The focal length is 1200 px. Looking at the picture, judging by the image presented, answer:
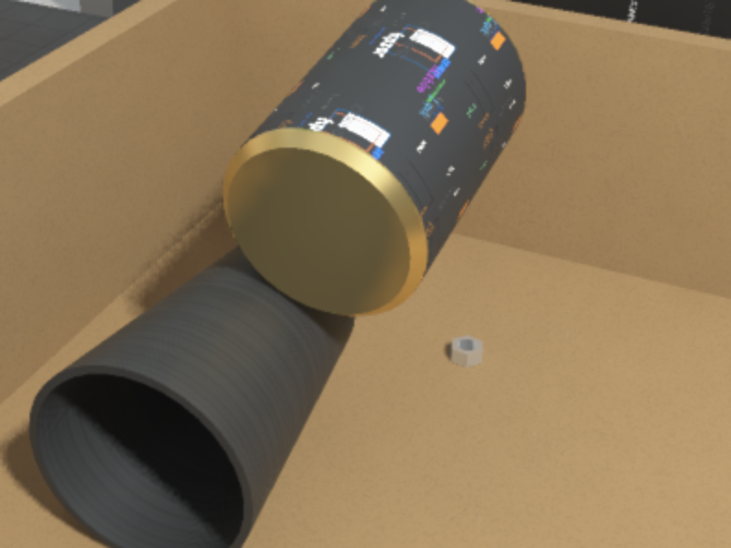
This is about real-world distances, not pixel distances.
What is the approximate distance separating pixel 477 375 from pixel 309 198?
15.0cm

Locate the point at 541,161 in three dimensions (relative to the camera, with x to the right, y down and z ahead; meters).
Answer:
(0.083, -0.053, 0.566)

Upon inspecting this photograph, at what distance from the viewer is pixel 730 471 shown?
0.458 meters

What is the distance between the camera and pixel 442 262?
22.80 inches

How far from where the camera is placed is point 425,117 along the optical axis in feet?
1.289

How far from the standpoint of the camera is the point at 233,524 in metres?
0.398

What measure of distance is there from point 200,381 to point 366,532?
95mm

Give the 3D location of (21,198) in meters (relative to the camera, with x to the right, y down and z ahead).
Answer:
(-0.129, -0.028, 0.454)

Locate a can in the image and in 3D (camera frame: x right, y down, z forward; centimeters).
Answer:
[377,152], at (0.4, -3.7, 37.3)

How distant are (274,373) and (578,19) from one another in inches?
9.28

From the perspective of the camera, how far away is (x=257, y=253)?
1.347 feet

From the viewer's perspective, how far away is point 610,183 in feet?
1.833

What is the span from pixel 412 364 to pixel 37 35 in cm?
43.2

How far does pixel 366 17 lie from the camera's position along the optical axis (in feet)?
1.441

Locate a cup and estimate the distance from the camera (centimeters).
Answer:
(157, 449), 43.4 centimeters

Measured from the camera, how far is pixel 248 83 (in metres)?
0.607

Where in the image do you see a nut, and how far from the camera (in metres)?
[466,351], 0.506 metres
